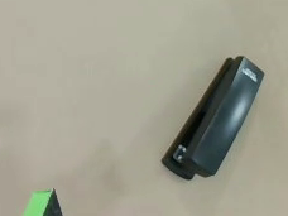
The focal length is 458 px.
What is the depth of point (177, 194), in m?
0.406
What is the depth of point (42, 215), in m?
0.129
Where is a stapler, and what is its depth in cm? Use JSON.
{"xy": [214, 118], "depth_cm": 37.8}
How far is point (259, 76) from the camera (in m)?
0.405
